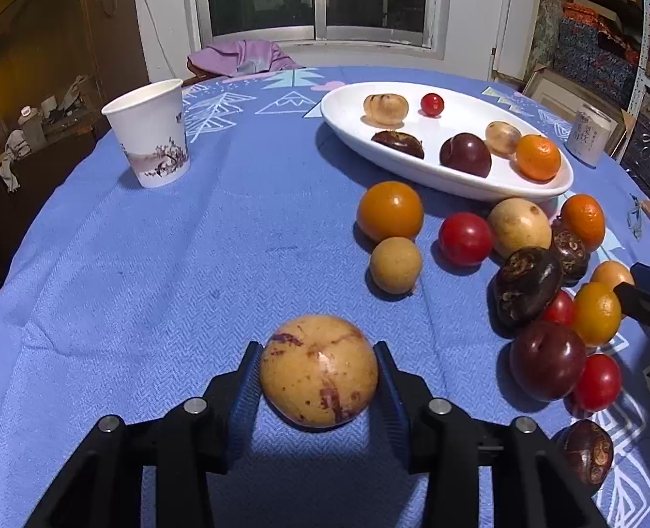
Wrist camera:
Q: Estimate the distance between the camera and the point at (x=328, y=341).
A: around 3.8 inches
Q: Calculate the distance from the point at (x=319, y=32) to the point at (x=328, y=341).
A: around 58.6 inches
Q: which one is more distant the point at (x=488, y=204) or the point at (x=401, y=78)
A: the point at (x=401, y=78)
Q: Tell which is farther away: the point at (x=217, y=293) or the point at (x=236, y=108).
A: the point at (x=236, y=108)
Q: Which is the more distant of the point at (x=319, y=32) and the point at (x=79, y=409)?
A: the point at (x=319, y=32)
